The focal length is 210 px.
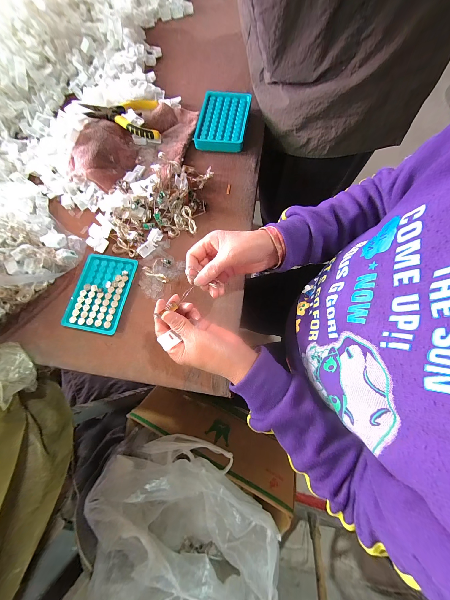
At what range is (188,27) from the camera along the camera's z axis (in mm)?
550

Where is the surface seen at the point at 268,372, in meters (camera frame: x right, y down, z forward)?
(0.054, 0.089, 0.258)

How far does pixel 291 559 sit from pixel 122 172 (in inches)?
53.82

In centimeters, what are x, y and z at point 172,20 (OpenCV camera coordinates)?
(-14.4, -76.0, 57.1)

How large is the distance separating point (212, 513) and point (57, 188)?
2.379ft

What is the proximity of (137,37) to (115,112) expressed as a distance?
29.1 centimetres

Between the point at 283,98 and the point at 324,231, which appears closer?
the point at 324,231

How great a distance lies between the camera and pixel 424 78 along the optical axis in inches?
12.09

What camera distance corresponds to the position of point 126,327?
34.0 cm

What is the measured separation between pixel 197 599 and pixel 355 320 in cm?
58.2

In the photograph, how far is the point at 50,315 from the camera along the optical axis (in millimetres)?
362

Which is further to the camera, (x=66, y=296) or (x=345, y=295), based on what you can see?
(x=66, y=296)

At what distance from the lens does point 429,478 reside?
13.5 centimetres

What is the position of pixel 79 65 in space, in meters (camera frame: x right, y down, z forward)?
(-0.351, -0.567, 0.508)

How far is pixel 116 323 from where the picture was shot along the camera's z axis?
34.0cm

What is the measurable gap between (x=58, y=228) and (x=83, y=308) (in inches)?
7.67

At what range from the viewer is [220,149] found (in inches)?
16.64

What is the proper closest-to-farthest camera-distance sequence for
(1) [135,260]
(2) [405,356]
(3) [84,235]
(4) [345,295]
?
(2) [405,356] < (4) [345,295] < (1) [135,260] < (3) [84,235]

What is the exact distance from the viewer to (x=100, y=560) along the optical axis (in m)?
0.467

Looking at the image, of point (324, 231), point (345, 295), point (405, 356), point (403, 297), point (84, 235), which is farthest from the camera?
point (84, 235)

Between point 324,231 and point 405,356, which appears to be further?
point 324,231

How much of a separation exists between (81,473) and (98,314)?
1.976ft

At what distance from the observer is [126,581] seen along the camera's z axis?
0.413m
